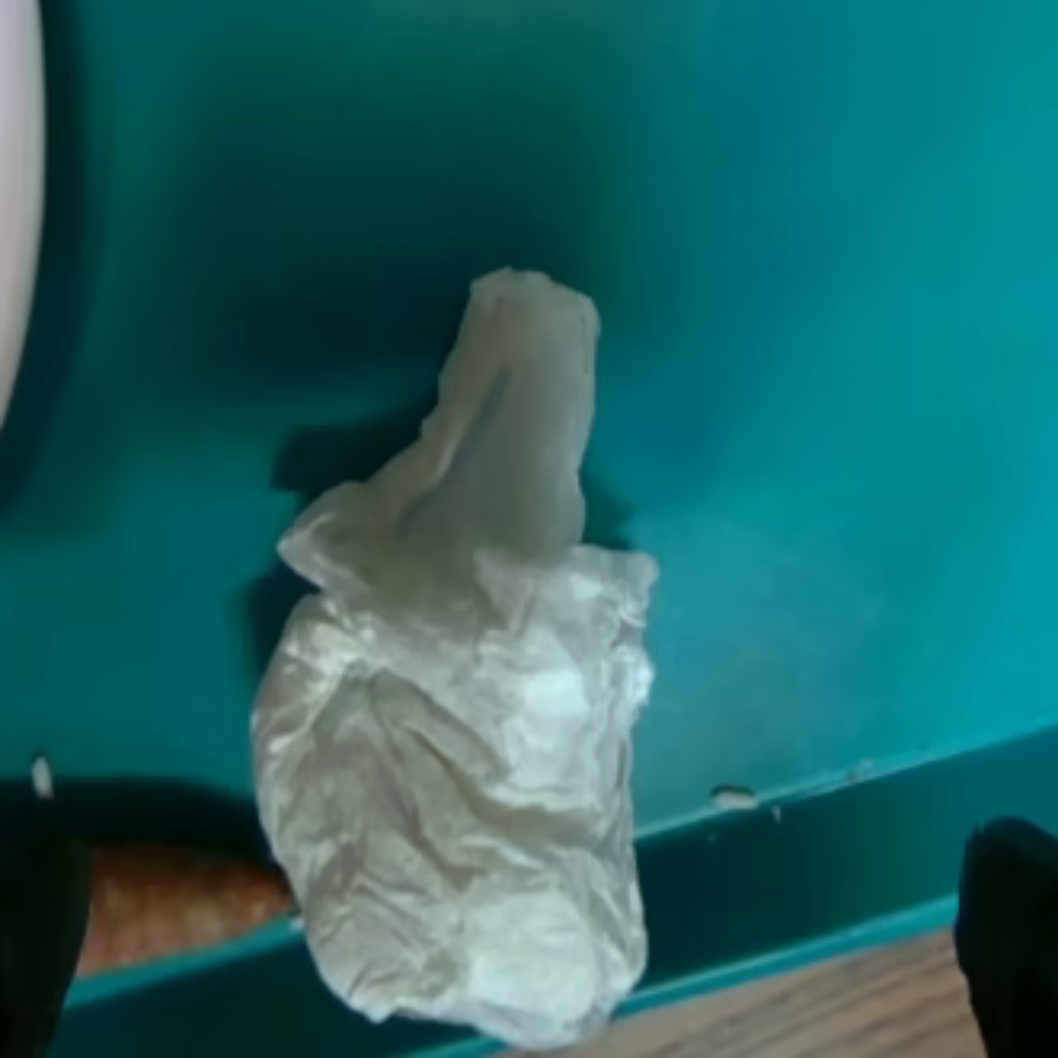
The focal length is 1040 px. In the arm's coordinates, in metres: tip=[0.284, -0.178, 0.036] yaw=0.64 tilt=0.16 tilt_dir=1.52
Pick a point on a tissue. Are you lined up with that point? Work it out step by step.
Tissue: at (455, 682)
Going straight down, the gripper lands at: (500, 742)
Offset right in the picture ≈ -0.005 m
Offset up in the picture ≈ 0.007 m
Picture right, in the arm's axes = (cos(yaw), sin(yaw)) = (cos(0.64), sin(0.64)) = (0.802, 0.597)
Picture up, in the arm's axes = (-sin(yaw), cos(yaw)) = (-0.597, 0.802)
Move = offset right × picture right + offset up × picture up = -0.005 × (0.802, 0.597) + 0.007 × (-0.597, 0.802) = (-0.008, 0.003) m
New position = tip + move = (0.284, -0.178) + (-0.008, 0.003) = (0.276, -0.175) m
Distance to move = √((-0.008)² + 0.003²) = 0.009 m
Lined up (within 0.02 m)? 0.009 < 0.02, so yes
